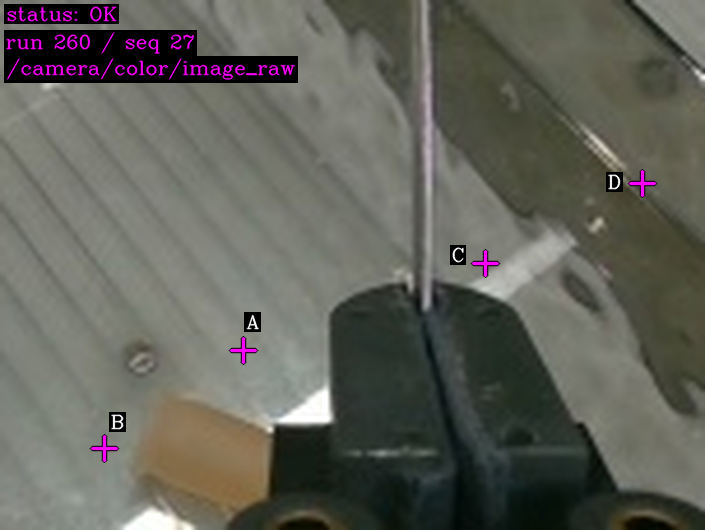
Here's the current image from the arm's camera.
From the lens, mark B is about 22 cm away.
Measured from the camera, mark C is 24 cm away.
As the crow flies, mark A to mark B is 4 cm.
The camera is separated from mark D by 19 cm.
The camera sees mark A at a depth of 24 cm.
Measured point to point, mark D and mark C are 5 cm apart.
